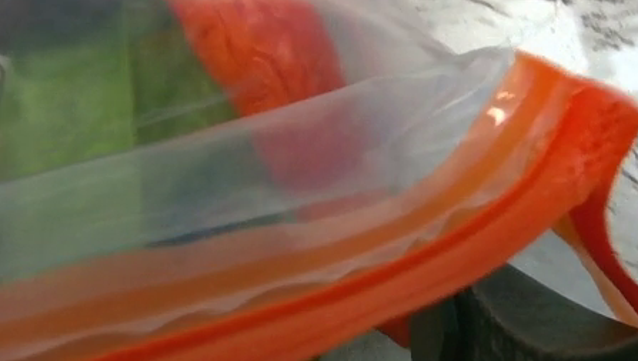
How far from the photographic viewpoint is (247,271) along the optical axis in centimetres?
10.8

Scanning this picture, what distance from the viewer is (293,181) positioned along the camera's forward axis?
0.438 feet

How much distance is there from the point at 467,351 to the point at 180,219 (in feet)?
0.236

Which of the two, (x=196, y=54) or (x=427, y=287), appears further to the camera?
(x=196, y=54)

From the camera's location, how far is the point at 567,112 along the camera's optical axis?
128 millimetres

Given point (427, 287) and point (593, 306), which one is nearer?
point (427, 287)

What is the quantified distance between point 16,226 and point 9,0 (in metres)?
0.063

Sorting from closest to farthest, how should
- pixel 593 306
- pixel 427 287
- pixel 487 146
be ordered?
pixel 427 287, pixel 487 146, pixel 593 306

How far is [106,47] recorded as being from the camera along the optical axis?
15.3 centimetres

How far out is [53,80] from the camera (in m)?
0.154

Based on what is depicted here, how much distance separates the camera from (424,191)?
4.67 inches

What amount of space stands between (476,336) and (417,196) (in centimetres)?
4.4

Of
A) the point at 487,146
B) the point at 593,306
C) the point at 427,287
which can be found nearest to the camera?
the point at 427,287

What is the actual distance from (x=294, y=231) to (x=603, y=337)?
6.5 centimetres

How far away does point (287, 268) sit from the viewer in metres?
0.106

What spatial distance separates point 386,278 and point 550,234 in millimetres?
64

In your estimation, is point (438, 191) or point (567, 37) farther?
point (567, 37)

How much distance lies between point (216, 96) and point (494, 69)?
66mm

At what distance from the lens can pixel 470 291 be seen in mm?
90

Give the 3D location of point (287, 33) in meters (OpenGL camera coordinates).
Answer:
(-0.007, 0.035, -0.146)

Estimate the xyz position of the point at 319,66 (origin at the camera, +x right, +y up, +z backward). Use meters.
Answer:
(0.000, 0.027, -0.145)

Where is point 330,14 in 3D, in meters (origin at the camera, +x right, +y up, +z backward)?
(0.003, 0.041, -0.152)

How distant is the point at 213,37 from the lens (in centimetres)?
14.7
